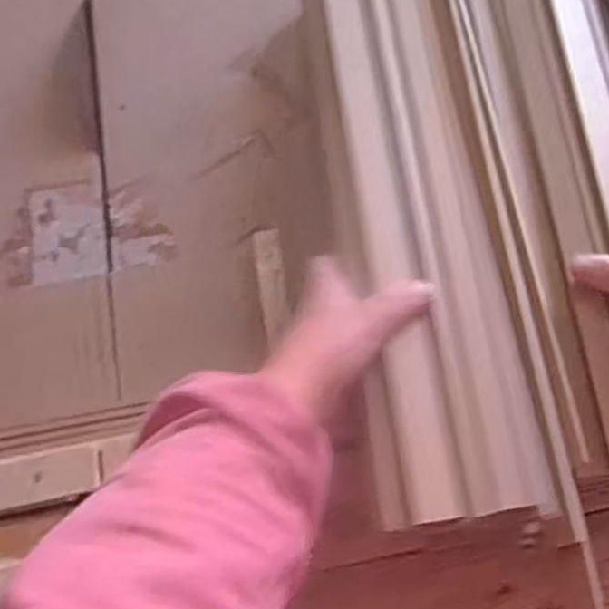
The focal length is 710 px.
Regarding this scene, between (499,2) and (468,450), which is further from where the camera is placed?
(499,2)

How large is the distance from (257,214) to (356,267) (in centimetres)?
14.7

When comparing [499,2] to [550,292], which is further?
[499,2]

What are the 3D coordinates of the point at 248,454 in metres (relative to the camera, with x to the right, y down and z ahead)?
(-0.025, 0.075, 0.365)

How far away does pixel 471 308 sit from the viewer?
459 mm

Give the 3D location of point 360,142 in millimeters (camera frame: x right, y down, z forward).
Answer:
(43, -115, 516)

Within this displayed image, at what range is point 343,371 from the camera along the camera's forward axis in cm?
42.6

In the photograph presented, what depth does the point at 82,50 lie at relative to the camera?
67.6cm

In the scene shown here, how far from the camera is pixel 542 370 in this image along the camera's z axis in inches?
17.25

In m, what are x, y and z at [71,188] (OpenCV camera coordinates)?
(-0.182, -0.093, 0.633)

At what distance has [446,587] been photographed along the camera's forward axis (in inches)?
17.70

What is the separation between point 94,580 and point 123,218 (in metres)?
0.367

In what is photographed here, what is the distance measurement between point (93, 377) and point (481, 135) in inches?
13.54

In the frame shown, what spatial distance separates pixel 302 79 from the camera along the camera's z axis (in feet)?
1.976

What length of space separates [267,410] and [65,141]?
1.225ft

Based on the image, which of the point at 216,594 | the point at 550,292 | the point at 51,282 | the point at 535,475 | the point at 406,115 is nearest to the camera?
the point at 216,594

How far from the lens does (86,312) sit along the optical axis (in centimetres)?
59.2

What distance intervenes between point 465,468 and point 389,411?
0.057m

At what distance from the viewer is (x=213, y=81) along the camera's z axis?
2.122ft

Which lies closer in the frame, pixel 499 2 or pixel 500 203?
pixel 500 203

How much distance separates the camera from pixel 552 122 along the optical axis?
0.512 m

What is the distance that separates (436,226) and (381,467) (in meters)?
0.170

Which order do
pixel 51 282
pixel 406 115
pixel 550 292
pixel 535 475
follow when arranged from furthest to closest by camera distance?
1. pixel 51 282
2. pixel 406 115
3. pixel 550 292
4. pixel 535 475
